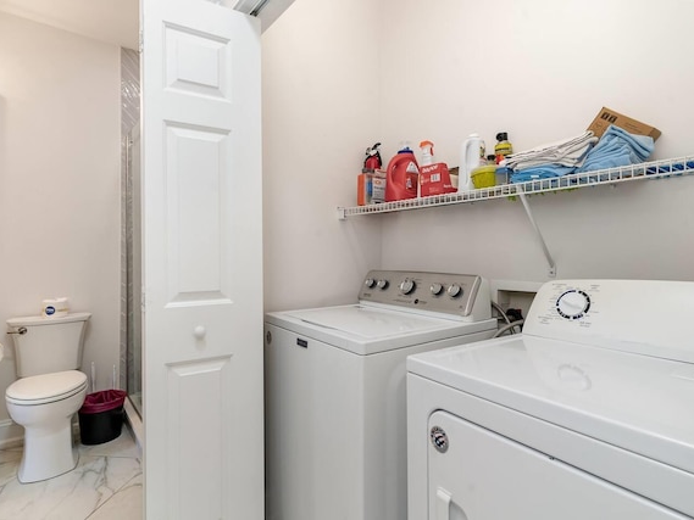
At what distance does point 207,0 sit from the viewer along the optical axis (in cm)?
147

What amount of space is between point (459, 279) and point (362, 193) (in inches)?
30.2

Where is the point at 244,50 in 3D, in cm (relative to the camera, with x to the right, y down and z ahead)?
(-41, -85, 151)

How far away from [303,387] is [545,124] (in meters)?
1.45

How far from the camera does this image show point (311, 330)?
143 cm

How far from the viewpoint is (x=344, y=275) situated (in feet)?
7.04

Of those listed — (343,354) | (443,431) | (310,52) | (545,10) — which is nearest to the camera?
(443,431)

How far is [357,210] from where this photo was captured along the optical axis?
2.04 metres

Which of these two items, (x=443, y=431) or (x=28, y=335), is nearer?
(x=443, y=431)

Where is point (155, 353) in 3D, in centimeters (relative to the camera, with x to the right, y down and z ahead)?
(-69, 34, 135)

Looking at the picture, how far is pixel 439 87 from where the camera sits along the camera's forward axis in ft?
6.43

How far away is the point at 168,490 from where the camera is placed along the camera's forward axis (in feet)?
4.49

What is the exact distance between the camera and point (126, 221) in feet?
9.15

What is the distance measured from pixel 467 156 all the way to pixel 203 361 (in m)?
1.37

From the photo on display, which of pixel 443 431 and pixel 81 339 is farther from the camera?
pixel 81 339

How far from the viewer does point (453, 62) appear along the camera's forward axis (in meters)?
1.90

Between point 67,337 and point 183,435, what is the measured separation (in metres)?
1.70

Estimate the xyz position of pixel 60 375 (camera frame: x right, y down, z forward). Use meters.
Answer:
(-1.79, 0.72, 2.34)

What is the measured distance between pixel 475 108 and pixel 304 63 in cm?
93

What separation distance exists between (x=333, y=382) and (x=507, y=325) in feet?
2.38

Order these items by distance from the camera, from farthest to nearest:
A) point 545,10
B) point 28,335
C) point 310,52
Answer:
point 28,335 → point 310,52 → point 545,10

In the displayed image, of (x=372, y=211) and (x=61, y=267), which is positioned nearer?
(x=372, y=211)

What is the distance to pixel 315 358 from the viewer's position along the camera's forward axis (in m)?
1.39
